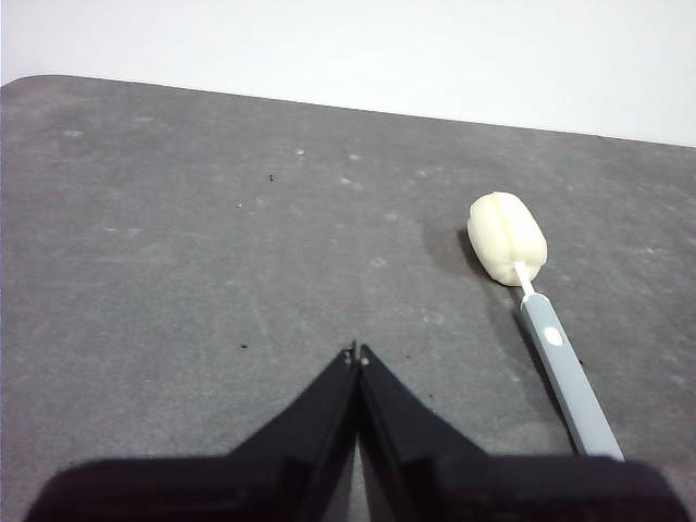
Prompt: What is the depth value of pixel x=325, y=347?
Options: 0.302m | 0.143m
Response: 0.302m

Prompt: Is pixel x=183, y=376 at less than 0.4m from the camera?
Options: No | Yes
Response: Yes

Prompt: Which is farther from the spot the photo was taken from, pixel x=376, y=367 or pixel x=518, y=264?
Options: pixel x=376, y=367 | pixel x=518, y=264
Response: pixel x=518, y=264

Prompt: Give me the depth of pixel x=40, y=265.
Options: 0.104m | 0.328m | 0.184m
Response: 0.328m

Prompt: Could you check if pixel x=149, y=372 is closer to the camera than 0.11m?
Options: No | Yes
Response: No

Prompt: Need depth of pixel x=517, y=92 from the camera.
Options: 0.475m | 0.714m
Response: 0.714m

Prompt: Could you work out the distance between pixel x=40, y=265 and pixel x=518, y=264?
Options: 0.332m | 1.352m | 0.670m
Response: 0.332m

